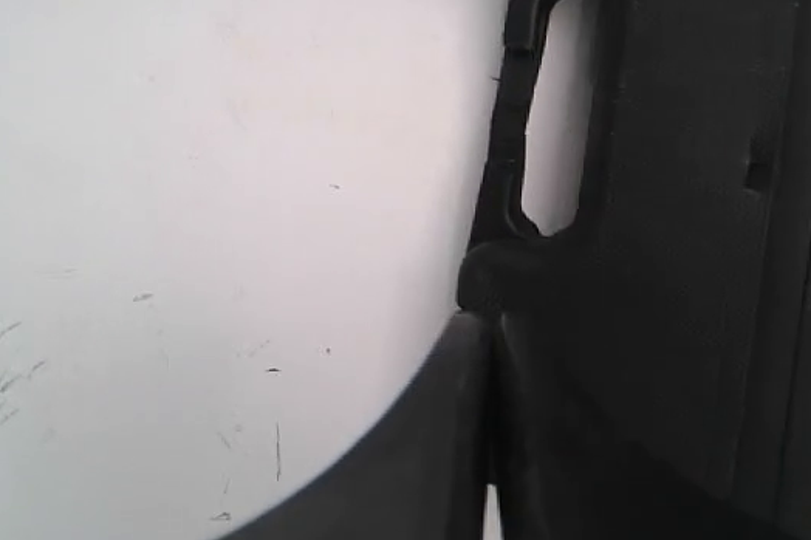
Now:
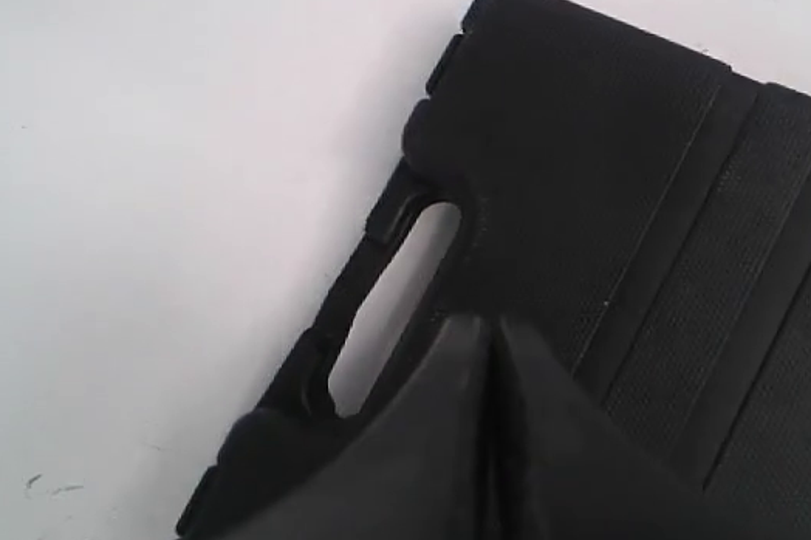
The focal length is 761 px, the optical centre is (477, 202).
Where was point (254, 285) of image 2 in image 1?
[84, 113]
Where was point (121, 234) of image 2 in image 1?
out of view
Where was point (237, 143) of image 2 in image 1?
out of view
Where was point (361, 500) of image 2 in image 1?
on the gripper
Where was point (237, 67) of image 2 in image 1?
out of view
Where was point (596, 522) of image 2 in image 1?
on the gripper
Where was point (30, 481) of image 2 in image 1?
out of view
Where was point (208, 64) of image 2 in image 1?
out of view
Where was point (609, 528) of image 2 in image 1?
on the gripper
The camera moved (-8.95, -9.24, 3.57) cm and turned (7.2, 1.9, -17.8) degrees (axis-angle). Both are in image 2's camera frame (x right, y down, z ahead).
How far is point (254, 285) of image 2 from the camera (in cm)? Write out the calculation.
Match in image 1: (84, 113)
Lens distortion: small
With the camera's turn undone = (84, 113) rotated by (-7.2, -1.9, 17.8) degrees = (90, 87)
Disparity in y = 87 - 285 = -198 px
Pixels from centre = 87 - 202 = -115 px
Depth = (focal length * move down - pixels from centre * move ahead) / disparity = (761 * (-9.24) - (-115) * 3.57) / (-198) = (-7031.64 - (-410.55)) / (-198) = -6621.09 / (-198) = 33.4 cm
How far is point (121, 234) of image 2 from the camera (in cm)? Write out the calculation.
Match in image 1: out of view, so can't triangulate
Depth by eye ≈ 35.6 cm
